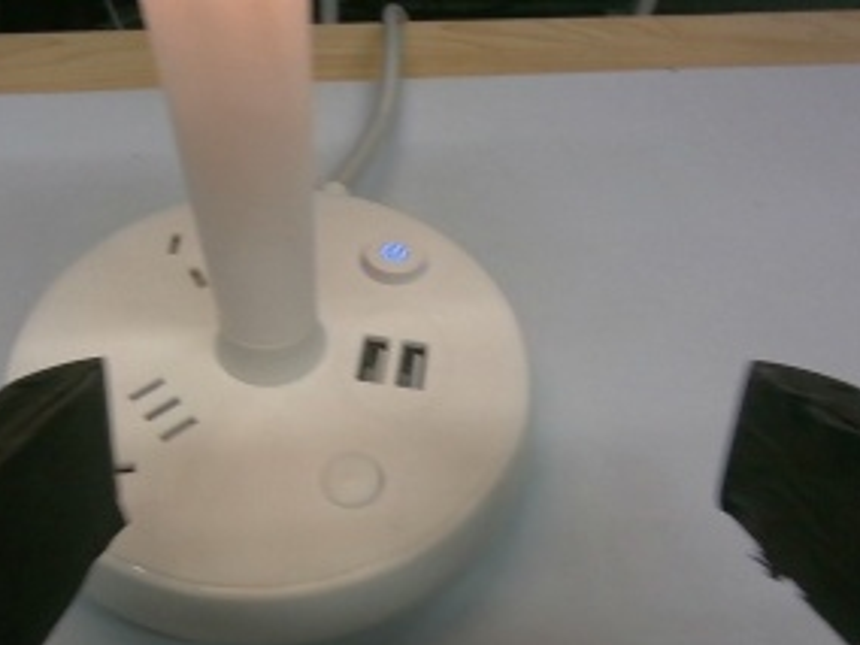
Relative to the photo, should the round button near <349, 476> be pushed down or up so it arrives at the small USB port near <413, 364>? Return JSON. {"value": "up"}
To head to the round button near <349, 476>, should the blue-lit power button near <395, 264> move down or up in the image? Return JSON. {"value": "down"}
For grasp planning: is the width of the round button near <349, 476> less than 1 inch? Return JSON. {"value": true}
